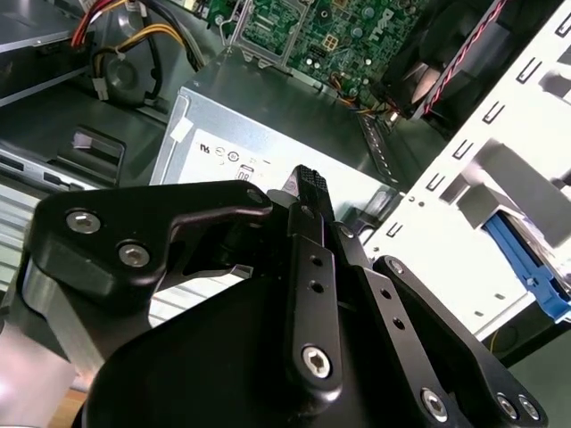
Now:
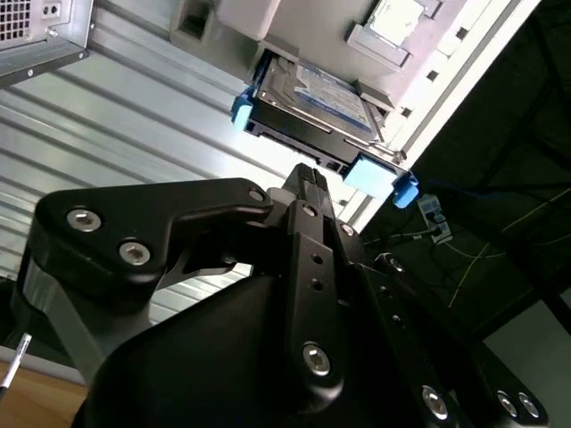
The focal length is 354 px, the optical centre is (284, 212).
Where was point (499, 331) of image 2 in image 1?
[536, 352]
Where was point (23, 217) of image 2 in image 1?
hidden
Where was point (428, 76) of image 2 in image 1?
out of view
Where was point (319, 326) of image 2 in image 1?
on the gripper
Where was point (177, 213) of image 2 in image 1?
on the gripper
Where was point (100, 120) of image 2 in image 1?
hidden
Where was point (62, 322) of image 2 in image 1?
on the gripper
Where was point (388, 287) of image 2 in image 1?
on the gripper
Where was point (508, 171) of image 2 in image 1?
hidden
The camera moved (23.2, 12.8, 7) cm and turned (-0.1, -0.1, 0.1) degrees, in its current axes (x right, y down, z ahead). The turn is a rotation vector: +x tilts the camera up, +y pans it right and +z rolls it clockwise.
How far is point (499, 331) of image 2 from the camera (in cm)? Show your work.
Same point in image 1: (536, 352)
Lens distortion: small
With the camera's turn undone = (536, 352) rotated by (0.1, 0.1, -0.1) degrees = (537, 351)
Disparity in x = 537 - 499 = 38 px
Pixels from centre = 537 - 284 = 253 px
Depth = (focal length * move right - pixels from centre * move ahead) / disparity = (354 * 23.2 - 253 * 7) / 38 = (8212.8 - 1771) / 38 = 6441.8 / 38 = 169.5 cm
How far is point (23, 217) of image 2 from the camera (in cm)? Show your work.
Same point in image 1: hidden, so can't triangulate
Estimated depth: about 44.4 cm
